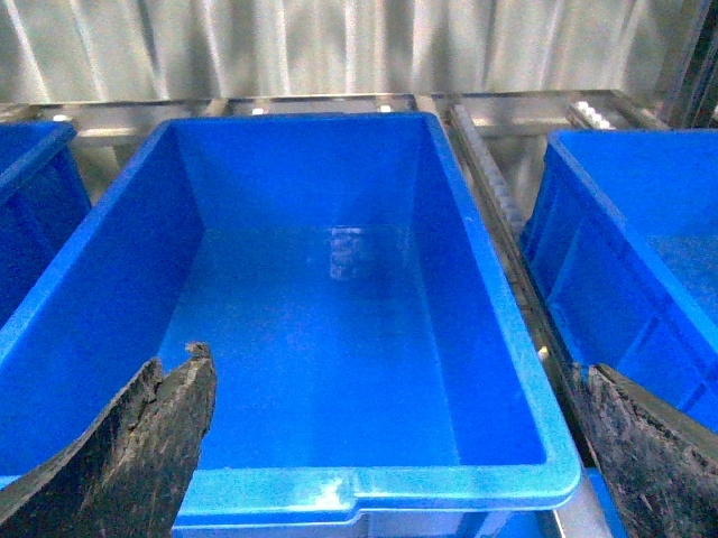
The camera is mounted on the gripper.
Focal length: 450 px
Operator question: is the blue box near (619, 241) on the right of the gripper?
yep
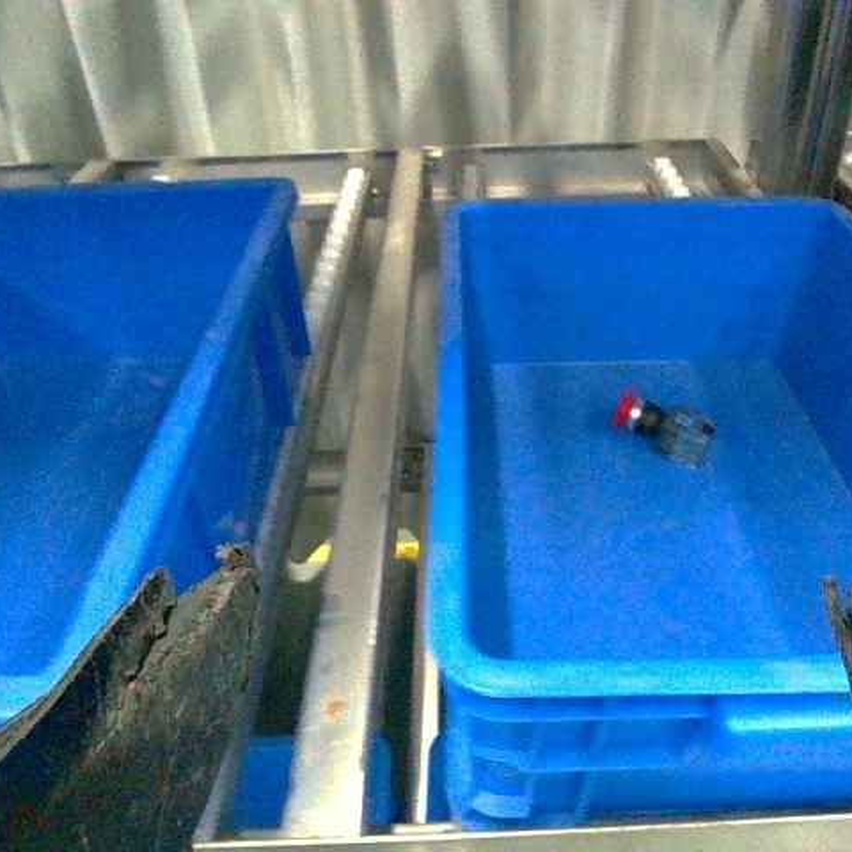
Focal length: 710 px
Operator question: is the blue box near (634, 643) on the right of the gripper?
yep
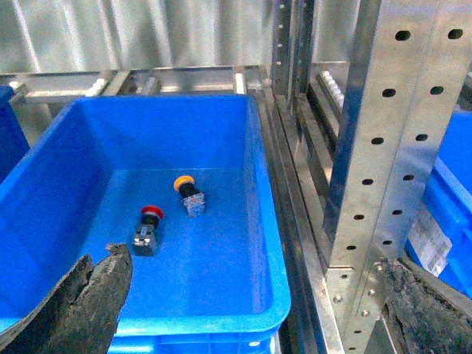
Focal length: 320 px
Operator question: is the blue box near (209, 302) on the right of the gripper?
nope
